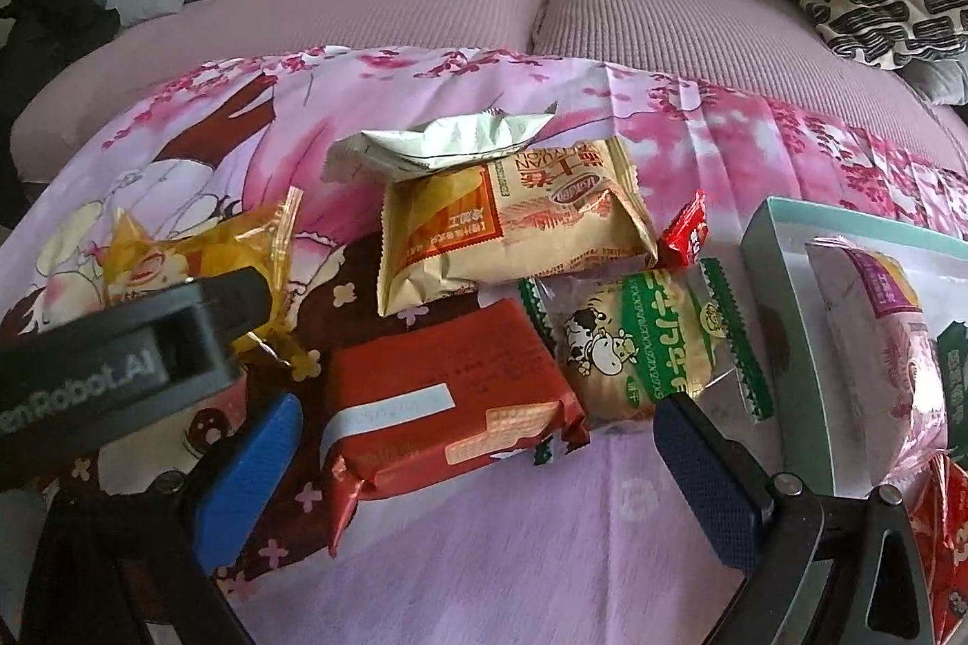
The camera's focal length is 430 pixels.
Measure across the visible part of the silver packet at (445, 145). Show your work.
True span ≈ 8.2 cm
Endpoints: (325, 165), (542, 130)
Span in pixels = √((542 - 325)² + (165 - 130)²) = 220 px
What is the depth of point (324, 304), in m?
0.154
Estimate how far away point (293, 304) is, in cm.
15.5
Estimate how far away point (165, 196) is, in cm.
19.1
